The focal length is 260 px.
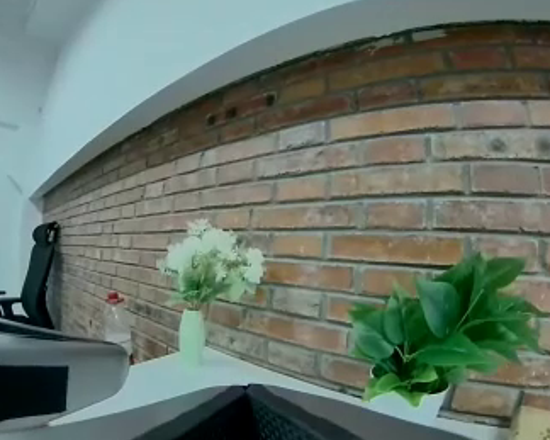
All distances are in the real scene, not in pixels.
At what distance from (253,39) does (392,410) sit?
0.66m

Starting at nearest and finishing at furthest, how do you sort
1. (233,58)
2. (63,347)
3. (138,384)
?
(63,347) → (138,384) → (233,58)

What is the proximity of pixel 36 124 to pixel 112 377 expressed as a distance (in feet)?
9.94

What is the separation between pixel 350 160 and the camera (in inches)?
19.15

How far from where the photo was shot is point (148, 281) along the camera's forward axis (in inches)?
30.17

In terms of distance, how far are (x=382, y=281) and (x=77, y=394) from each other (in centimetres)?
44.2

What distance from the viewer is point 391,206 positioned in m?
0.43

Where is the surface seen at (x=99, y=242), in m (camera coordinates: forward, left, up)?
(1.017, 0.802, -0.082)

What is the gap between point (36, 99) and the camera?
6.067ft

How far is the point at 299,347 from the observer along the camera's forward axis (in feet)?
1.55

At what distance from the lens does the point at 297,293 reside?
49.7cm

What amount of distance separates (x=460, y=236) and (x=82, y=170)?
5.563ft

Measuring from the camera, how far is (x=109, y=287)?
0.92 metres

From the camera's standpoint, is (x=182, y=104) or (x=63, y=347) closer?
(x=63, y=347)

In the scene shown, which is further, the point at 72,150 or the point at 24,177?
the point at 24,177

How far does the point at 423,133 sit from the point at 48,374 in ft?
1.78

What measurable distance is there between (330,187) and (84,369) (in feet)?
1.56

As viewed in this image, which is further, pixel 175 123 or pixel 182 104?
pixel 175 123

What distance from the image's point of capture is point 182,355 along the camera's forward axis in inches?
18.63

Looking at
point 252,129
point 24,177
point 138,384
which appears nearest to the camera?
point 138,384

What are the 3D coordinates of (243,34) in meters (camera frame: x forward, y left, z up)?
(0.486, 0.058, 0.389)

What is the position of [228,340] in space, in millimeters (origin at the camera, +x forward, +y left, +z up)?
(566, 111, -290)

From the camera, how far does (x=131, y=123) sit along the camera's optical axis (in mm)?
798
